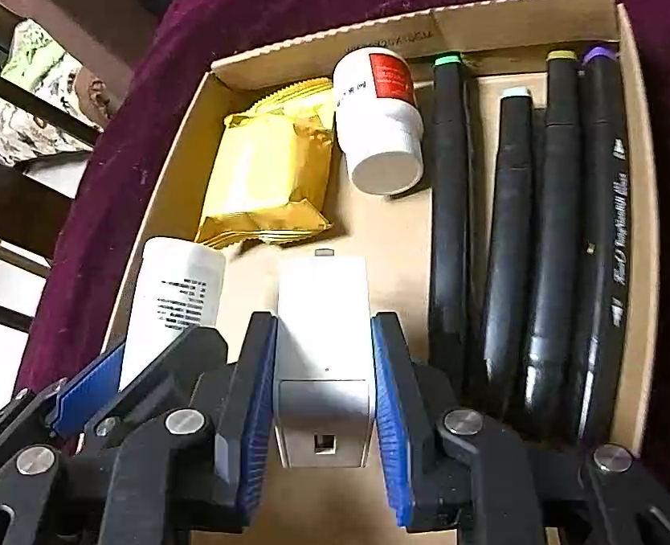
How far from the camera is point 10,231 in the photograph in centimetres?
68.6

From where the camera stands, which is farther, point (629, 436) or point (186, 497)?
point (629, 436)

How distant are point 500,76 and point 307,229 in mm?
102

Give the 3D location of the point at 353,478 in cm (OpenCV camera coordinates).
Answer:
(0.7, 7.4, 16.7)

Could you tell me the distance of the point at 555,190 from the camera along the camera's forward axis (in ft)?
0.482

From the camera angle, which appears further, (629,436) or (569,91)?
(569,91)

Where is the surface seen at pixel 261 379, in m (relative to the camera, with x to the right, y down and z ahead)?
(-0.015, 0.022, 0.099)

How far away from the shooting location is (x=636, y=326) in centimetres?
11.7

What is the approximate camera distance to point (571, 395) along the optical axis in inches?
5.13

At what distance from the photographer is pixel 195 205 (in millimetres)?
237

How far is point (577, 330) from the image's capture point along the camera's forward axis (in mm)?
135

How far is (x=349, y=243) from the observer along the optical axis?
199 mm

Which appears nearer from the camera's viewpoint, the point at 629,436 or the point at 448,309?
the point at 629,436

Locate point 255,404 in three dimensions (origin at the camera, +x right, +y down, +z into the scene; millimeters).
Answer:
(-15, 25, 91)

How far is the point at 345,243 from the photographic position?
200 mm

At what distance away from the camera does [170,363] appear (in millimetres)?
143

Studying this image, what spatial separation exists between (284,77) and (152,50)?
0.179 meters

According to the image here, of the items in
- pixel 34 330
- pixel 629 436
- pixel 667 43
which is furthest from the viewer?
pixel 34 330

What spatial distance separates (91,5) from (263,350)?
4.120ft

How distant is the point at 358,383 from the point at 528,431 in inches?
2.30

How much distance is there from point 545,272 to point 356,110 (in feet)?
0.296

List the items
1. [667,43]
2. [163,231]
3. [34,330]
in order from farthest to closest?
[34,330] → [163,231] → [667,43]

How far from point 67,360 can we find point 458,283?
0.780ft
